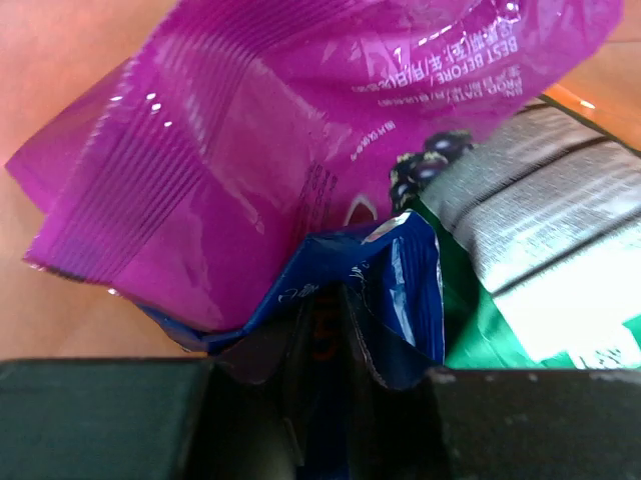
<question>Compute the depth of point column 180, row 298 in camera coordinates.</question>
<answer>around 93 millimetres</answer>
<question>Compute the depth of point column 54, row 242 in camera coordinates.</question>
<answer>around 75 millimetres</answer>
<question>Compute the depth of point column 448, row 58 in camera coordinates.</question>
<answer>around 114 millimetres</answer>
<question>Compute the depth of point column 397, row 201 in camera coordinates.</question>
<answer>around 136 millimetres</answer>
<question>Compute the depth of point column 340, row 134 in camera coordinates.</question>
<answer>around 116 millimetres</answer>
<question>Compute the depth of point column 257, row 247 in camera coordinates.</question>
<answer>around 102 millimetres</answer>
